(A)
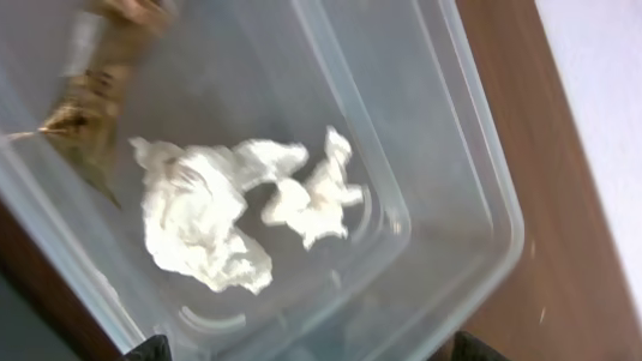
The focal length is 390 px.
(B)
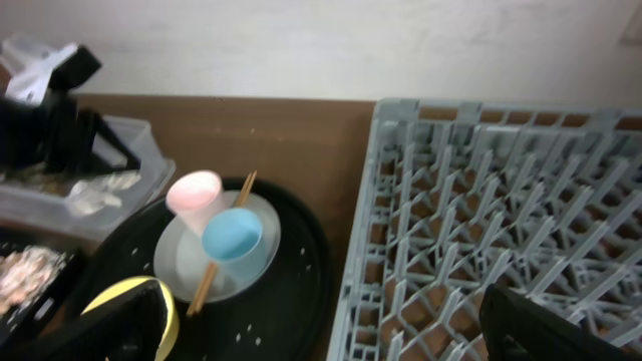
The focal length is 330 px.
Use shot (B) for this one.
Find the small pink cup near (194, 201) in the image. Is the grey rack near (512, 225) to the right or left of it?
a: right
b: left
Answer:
a
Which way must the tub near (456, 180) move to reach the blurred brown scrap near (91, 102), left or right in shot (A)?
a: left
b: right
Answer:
a
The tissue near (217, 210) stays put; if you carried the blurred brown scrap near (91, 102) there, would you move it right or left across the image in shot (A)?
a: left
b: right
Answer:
b
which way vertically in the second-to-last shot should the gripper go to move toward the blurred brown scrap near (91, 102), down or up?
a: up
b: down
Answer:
a
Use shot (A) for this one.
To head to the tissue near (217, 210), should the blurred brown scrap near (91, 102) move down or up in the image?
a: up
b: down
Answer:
b
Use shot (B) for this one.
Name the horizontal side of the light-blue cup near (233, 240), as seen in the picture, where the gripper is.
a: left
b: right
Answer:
b
